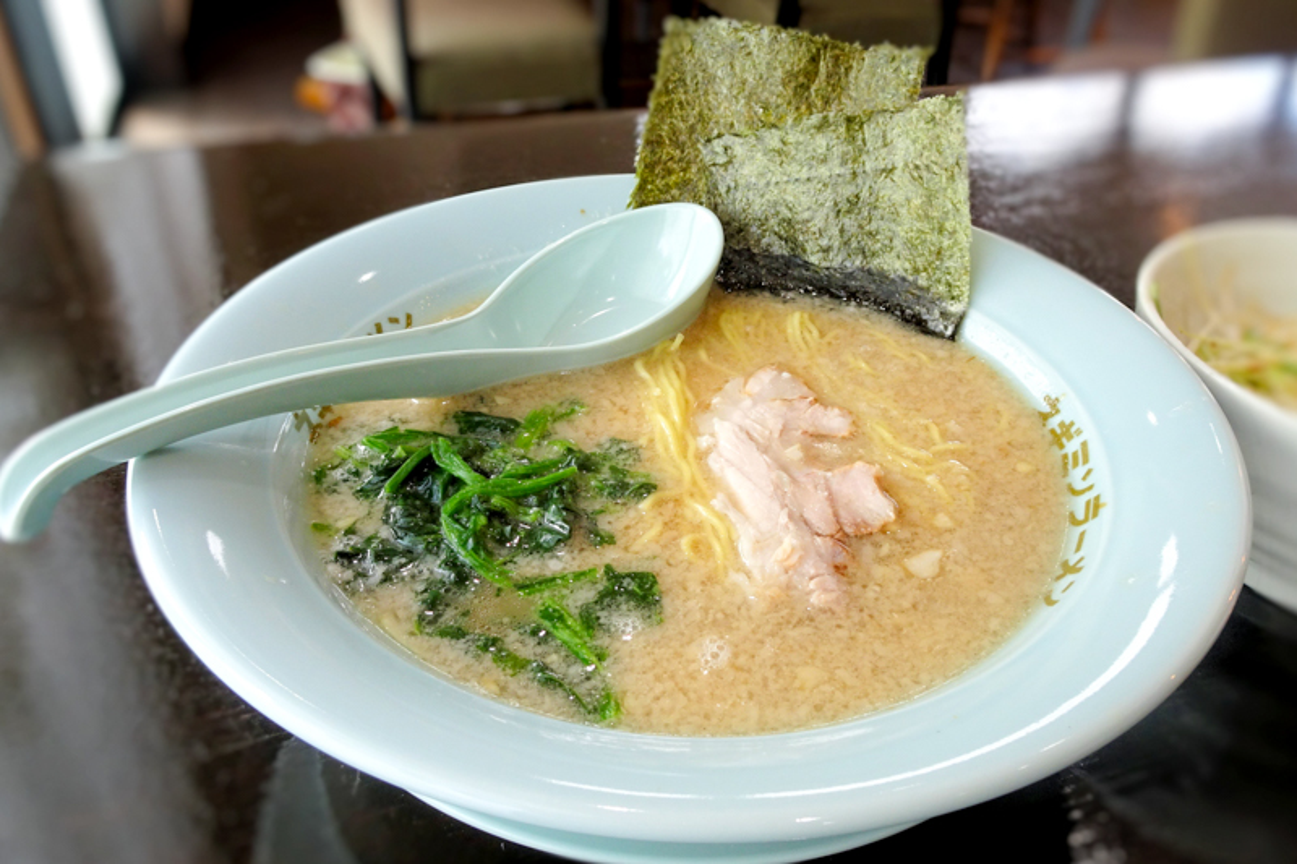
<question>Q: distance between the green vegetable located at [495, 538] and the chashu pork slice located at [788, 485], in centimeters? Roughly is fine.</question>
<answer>7 cm</answer>
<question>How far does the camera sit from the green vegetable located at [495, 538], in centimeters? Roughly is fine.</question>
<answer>29 cm</answer>
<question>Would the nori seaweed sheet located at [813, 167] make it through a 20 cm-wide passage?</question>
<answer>yes</answer>
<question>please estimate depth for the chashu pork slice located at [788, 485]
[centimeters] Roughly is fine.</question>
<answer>30 cm</answer>
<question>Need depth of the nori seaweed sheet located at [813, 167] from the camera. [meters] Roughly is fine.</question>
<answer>0.35 m</answer>
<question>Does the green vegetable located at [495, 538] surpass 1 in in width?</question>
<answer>yes</answer>
